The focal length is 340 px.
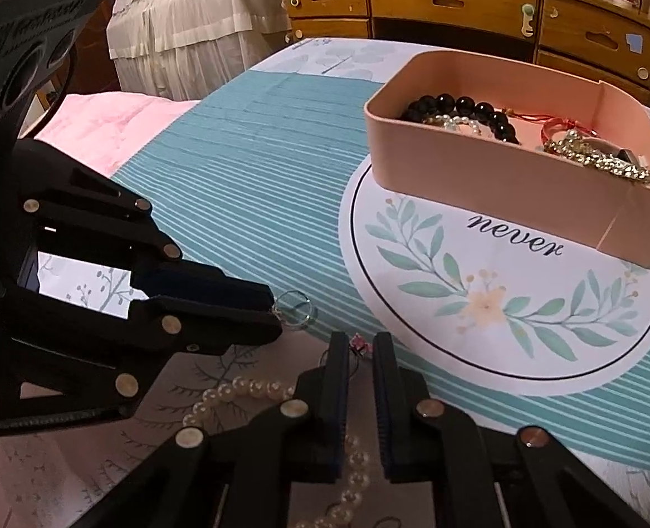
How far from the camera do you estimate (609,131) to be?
0.576ft

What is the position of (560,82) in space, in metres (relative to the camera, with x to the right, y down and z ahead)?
(0.168, -0.133, 0.178)

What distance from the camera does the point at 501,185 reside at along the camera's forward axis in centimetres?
14.7

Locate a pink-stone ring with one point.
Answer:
[358,344]

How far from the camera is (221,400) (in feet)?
0.431

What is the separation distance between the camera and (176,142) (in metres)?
0.280

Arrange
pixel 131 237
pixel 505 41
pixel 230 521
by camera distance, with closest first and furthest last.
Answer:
pixel 230 521, pixel 131 237, pixel 505 41

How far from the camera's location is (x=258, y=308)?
5.64 inches

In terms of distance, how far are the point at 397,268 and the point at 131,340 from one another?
0.117 meters

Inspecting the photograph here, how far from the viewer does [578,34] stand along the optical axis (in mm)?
506

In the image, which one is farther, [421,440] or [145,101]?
[145,101]

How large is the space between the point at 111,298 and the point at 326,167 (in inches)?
6.31

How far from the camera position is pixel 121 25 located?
4.547 ft

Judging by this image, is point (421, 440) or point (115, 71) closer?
point (421, 440)

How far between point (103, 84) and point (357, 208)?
11.193ft

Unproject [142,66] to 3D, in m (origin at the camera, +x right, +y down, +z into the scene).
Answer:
(-1.076, -1.097, 1.503)

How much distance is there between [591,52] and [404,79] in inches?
30.41

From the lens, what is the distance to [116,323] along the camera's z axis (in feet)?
0.299
